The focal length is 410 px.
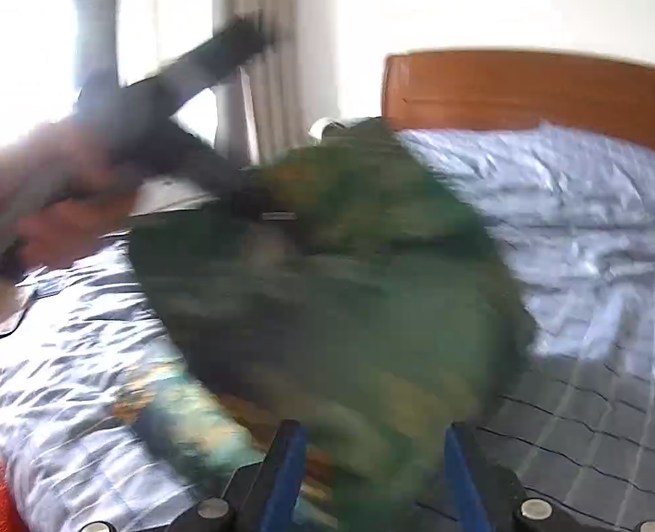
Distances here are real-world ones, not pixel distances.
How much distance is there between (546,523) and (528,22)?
2.159 m

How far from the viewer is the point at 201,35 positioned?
216.4cm

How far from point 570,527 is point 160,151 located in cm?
21.4

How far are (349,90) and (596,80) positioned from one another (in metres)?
1.426

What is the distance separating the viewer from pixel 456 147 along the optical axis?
1619 millimetres

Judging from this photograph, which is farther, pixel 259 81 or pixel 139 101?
pixel 259 81

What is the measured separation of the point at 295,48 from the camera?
2434 millimetres

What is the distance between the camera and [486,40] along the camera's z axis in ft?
5.665

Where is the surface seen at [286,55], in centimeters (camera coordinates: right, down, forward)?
(-29.4, -137.6, 240.0)

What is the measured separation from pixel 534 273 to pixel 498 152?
1040 millimetres

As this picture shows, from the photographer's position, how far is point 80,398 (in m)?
0.392

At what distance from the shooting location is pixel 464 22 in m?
1.761

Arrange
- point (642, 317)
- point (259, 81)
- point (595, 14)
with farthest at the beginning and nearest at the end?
point (259, 81) > point (595, 14) > point (642, 317)

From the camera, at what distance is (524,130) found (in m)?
1.566

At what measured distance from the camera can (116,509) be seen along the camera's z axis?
9.14 inches

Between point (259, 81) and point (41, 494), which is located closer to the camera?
point (41, 494)

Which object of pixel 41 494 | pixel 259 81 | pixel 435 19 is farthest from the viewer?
pixel 259 81

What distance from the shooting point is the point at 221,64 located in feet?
0.658

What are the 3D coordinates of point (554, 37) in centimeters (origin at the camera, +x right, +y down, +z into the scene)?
(102.4, -114.4, 150.9)

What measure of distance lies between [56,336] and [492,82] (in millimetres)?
1937

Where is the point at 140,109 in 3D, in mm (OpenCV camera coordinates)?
(-94, -80, 179)

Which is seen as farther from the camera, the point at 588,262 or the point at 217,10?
the point at 217,10

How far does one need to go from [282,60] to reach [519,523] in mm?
2735
